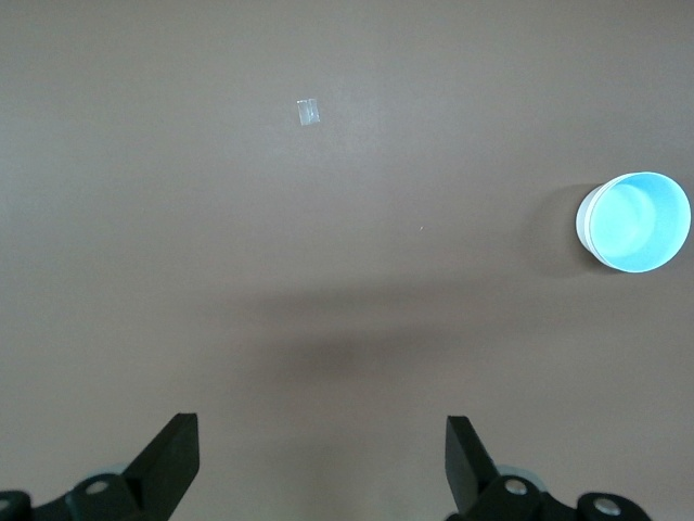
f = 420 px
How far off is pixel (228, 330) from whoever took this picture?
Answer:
Approximately 581 millimeters.
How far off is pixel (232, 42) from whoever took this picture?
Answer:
Approximately 514 millimeters.
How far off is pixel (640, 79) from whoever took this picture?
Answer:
Approximately 519 millimeters.
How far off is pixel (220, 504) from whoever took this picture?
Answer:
Approximately 631 millimeters.
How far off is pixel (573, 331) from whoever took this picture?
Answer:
Approximately 578 millimeters.
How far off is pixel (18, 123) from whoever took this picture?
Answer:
Approximately 532 millimeters.
